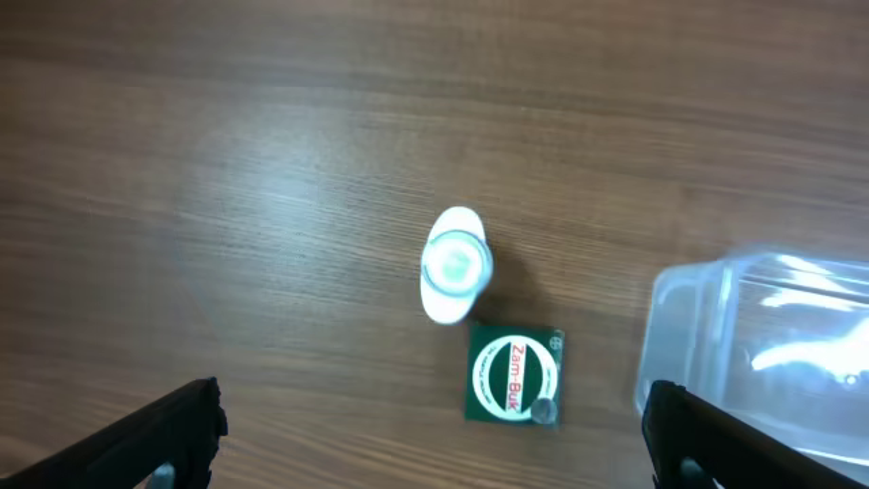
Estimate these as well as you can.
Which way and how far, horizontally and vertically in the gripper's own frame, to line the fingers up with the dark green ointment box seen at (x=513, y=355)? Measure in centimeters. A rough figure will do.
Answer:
You'd move 5 cm right and 12 cm down.
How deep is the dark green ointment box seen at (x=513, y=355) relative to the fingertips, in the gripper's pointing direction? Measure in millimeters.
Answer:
Close to 158 mm.
